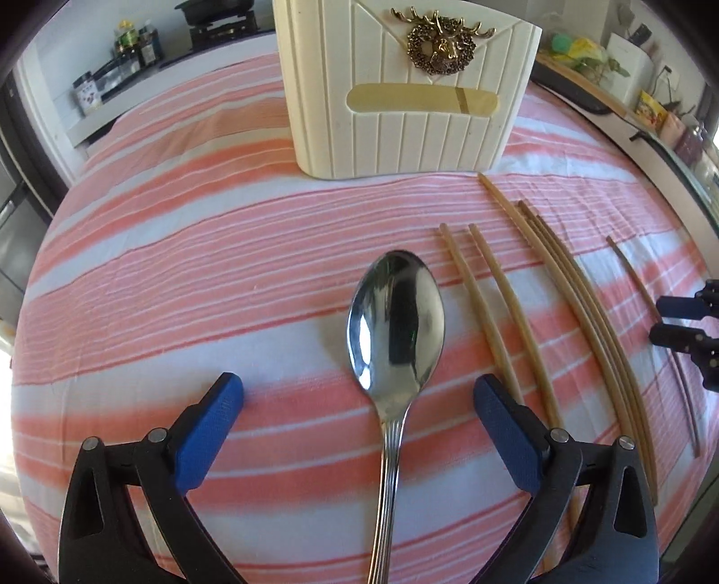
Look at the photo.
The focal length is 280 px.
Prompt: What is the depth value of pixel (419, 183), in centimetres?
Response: 16.8

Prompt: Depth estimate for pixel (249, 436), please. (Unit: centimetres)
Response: 9.8

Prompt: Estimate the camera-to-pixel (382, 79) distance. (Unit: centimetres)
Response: 11.2

